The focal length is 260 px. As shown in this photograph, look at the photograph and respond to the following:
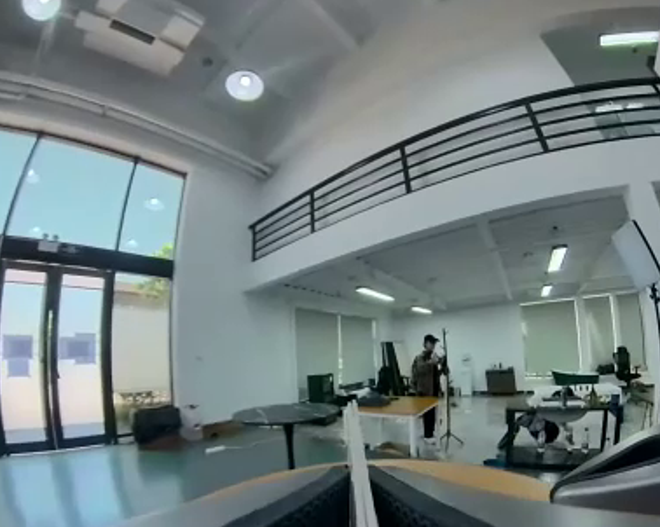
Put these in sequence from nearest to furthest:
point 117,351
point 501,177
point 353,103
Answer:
point 501,177 < point 117,351 < point 353,103

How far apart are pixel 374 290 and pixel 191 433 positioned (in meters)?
3.698

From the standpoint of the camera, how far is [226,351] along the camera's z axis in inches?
156.32

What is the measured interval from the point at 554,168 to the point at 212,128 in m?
4.978

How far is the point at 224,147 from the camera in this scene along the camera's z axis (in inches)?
178.17

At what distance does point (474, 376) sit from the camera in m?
5.180

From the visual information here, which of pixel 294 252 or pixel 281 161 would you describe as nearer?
pixel 294 252

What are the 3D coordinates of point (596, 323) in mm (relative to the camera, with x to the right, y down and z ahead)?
(5694, 873, 4066)

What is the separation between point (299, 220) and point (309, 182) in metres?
0.639

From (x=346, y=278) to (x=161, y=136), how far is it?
4003 millimetres

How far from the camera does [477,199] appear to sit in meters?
2.313

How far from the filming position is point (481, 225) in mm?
2740

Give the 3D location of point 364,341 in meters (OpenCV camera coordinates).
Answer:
(0.902, 2.045, 6.790)

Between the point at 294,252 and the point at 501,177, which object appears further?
the point at 294,252

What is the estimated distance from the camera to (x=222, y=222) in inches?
181.98

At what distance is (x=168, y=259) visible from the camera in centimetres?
394.1

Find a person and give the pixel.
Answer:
(423,381)

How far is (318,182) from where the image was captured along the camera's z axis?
163.10 inches
